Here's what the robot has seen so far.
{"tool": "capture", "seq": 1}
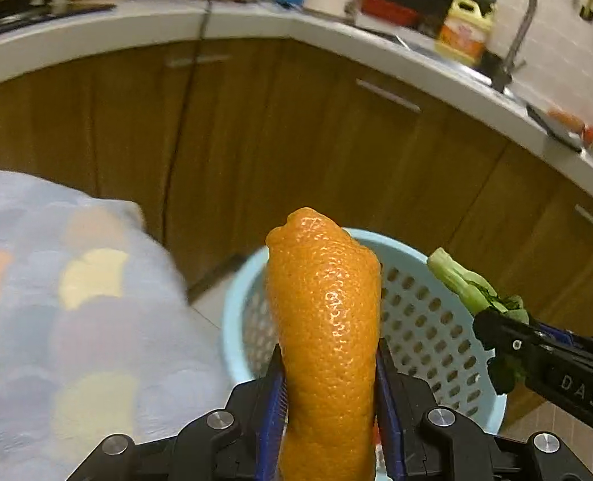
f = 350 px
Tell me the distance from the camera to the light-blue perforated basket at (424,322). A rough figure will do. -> Depth: 39 centimetres.
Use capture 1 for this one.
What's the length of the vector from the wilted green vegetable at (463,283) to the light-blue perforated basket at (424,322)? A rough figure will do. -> I'd say 22 centimetres.
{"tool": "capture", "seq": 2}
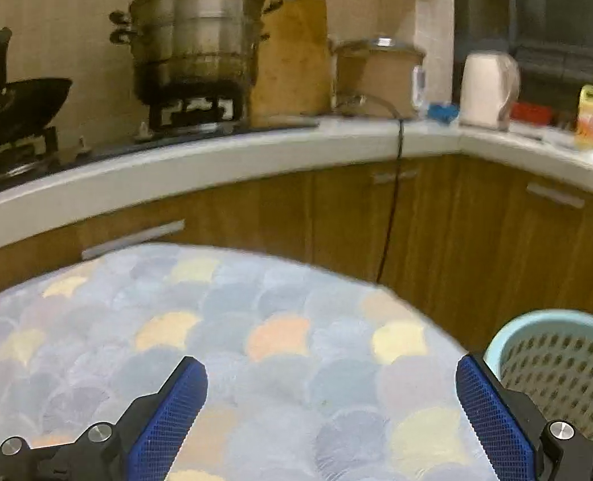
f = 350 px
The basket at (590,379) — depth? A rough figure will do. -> About 32 centimetres.
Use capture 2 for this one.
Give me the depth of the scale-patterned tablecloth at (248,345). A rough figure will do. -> Somewhere near 25 centimetres.
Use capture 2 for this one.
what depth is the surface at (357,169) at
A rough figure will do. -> Its depth is about 62 centimetres.
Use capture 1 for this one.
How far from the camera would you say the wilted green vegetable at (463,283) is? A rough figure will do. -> Close to 19 centimetres.
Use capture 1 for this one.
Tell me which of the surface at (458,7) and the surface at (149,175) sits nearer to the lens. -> The closer one is the surface at (149,175).
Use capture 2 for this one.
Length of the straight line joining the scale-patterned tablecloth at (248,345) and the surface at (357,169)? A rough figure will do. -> About 44 centimetres apart.
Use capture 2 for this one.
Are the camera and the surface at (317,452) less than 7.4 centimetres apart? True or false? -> False
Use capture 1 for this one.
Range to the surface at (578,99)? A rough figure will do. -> Roughly 79 centimetres from the viewpoint.
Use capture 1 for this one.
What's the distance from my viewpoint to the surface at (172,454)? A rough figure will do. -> It's roughly 7 centimetres from the lens.
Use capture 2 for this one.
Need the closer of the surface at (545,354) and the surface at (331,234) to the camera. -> The surface at (545,354) is nearer.
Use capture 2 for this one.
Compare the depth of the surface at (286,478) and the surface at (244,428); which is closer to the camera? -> The surface at (286,478) is nearer.
